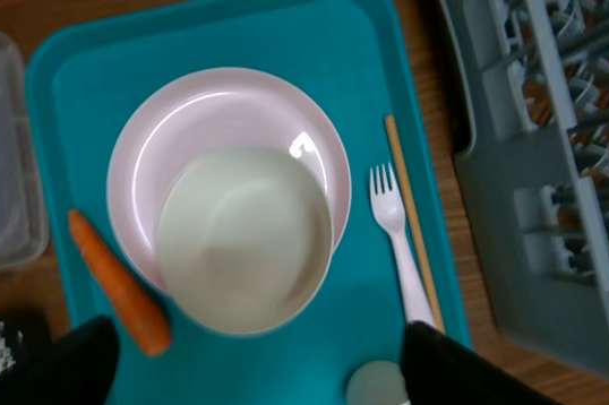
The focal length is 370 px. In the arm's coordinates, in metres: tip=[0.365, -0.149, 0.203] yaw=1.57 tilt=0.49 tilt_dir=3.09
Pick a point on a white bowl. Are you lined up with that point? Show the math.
White bowl: at (246, 230)
Spot straight below the gripper: (252, 259)
Error right in the image ≈ -0.005 m
Error up in the image ≈ 0.021 m
Image right, in the arm's axes = (cos(yaw), sin(yaw)) = (cos(1.57), sin(1.57)) = (0.001, 1.000)
Image up, in the arm's axes = (-sin(yaw), cos(yaw)) = (-1.000, 0.001)
Move = error right * image right + error up * image up = -0.005 * (0.001, 1.000) + 0.021 * (-1.000, 0.001) = (-0.021, -0.005) m
Target = tip + move = (0.365, -0.149) + (-0.021, -0.005) = (0.344, -0.154) m
Distance to move = sqrt((-0.021)^2 + (-0.005)^2) = 0.022 m
Lined up (within 0.02 m)? 0.022 >= 0.02, so no
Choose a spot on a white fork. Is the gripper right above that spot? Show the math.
White fork: at (387, 204)
Spot straight below the gripper: (252, 259)
Error right in the image ≈ 0.109 m
Error up in the image ≈ 0.042 m
Image right, in the arm's axes = (cos(yaw), sin(yaw)) = (cos(1.57), sin(1.57)) = (0.001, 1.000)
Image up, in the arm's axes = (-sin(yaw), cos(yaw)) = (-1.000, 0.001)
Move = error right * image right + error up * image up = 0.109 * (0.001, 1.000) + 0.042 * (-1.000, 0.001) = (-0.042, 0.109) m
Target = tip + move = (0.365, -0.149) + (-0.042, 0.109) = (0.323, -0.040) m
Distance to move = sqrt((-0.042)^2 + 0.109^2) = 0.117 m
Lined up (within 0.02 m)? 0.117 >= 0.02, so no
